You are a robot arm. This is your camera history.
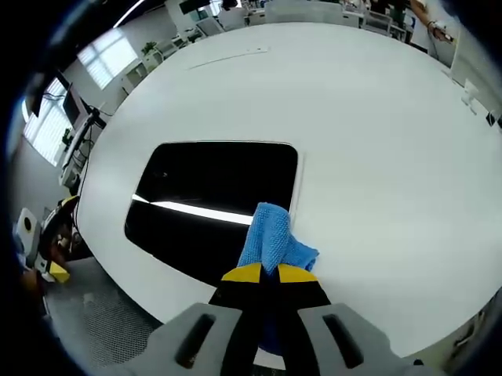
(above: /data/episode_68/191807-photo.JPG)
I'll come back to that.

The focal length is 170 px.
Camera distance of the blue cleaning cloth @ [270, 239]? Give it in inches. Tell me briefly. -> It's roughly 4.3 inches from the lens.
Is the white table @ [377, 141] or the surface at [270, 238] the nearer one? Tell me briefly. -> The surface at [270, 238] is closer.
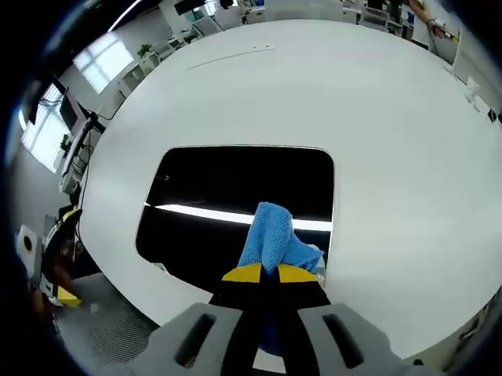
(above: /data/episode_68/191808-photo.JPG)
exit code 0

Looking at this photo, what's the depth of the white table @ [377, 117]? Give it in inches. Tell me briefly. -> About 6.7 inches from the camera.
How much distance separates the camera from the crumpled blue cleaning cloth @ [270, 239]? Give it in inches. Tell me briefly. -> 4.3 inches, roughly.
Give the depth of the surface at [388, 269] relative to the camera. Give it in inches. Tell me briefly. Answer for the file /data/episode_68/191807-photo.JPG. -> 4.3 inches, roughly.
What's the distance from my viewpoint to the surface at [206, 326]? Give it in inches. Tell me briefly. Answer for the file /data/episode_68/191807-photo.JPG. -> The camera is 1.9 inches from the surface at [206, 326].
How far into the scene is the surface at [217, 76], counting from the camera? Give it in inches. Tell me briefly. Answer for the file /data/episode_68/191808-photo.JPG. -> Looks like 11.9 inches.
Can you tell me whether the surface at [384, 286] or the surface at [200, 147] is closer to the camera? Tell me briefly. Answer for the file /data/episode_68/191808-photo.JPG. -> The surface at [384, 286], by the look of it.
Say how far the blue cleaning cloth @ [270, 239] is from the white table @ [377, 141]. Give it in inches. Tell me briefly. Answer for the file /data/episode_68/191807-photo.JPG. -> Around 7.0 inches, point to point.
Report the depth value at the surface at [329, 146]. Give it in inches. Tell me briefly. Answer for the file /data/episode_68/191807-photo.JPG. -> Around 6.7 inches.
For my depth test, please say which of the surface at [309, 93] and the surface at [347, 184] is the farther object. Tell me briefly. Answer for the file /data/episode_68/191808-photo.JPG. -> The surface at [309, 93] is further away.
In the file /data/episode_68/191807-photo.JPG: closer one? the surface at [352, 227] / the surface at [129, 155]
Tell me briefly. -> The surface at [352, 227] is closer.
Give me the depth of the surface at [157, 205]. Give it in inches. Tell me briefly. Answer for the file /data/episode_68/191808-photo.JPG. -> Around 7.2 inches.
